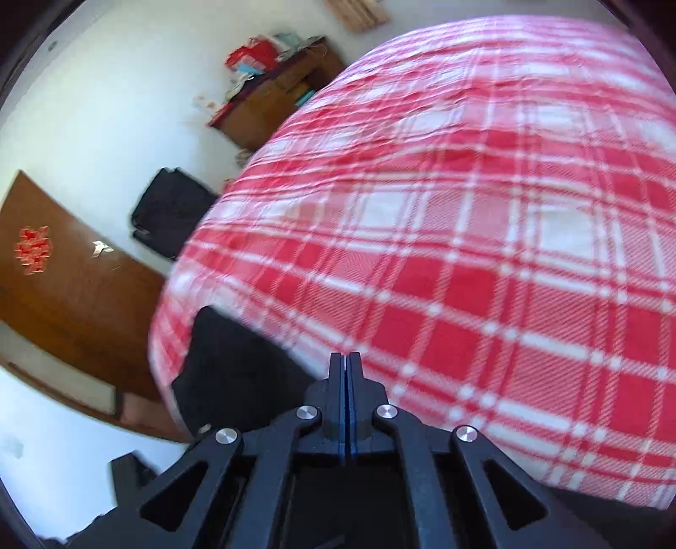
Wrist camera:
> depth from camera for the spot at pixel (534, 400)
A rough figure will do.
About 96 mm.
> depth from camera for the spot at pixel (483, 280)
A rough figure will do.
About 145 mm.
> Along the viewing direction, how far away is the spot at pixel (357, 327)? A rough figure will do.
About 180 mm.
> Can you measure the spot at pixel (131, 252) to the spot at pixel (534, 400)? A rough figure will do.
About 2274 mm.
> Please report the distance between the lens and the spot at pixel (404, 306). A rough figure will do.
About 168 mm.
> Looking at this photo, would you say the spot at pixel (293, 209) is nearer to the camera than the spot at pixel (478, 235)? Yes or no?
No.
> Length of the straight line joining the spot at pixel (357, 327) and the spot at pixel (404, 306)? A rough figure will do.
About 36 mm.
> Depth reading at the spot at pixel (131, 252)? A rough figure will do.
About 1535 mm.
